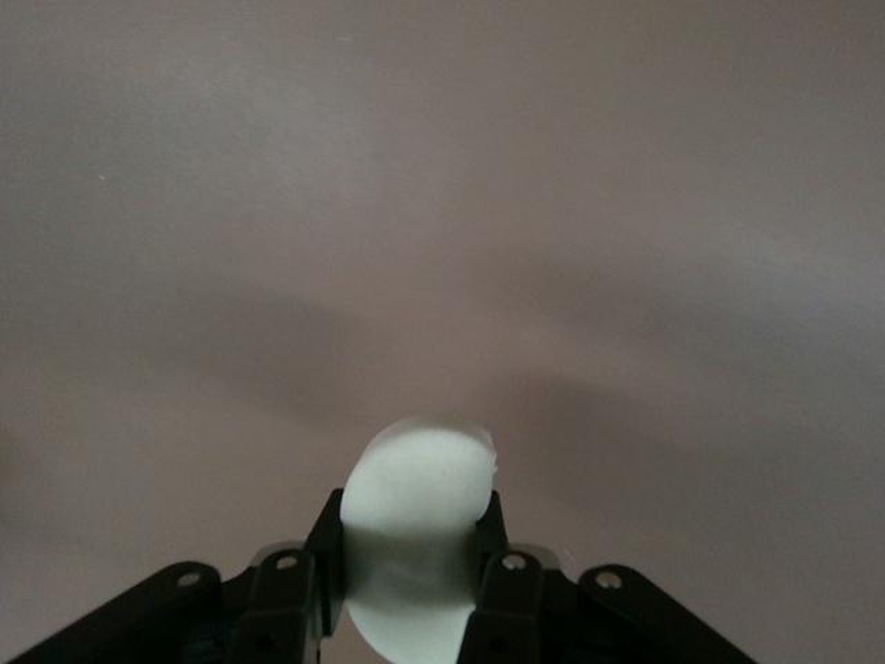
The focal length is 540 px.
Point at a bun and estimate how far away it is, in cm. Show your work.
Pixel: (414, 520)
Edges: (343, 527), (467, 550)
Size in the image = sqrt((467 - 343)**2 + (550 - 527)**2) = 126 px
Actual size ~ 3.3 cm
Depth = focal length * actual size / size in the image = 540 * 3.3 / 126 = 14.1 cm
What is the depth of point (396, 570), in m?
0.135
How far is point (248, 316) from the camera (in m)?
0.275
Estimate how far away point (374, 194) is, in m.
0.257
